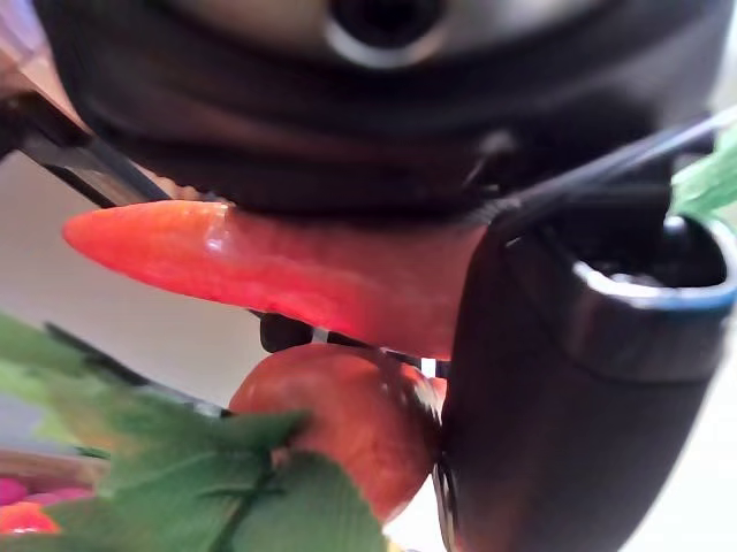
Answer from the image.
### What's the distance from my viewpoint to the spot at [337, 378], in centimetres? Roughly is fine. Return JSON.
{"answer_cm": 7}

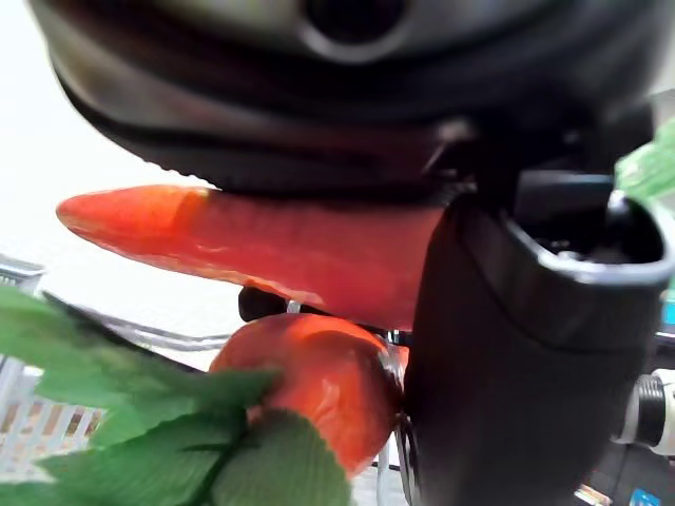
### What's the distance from my viewpoint to the leaves near [169, 443], in centimetres? Roughly is fine. Return JSON.
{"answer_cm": 6}

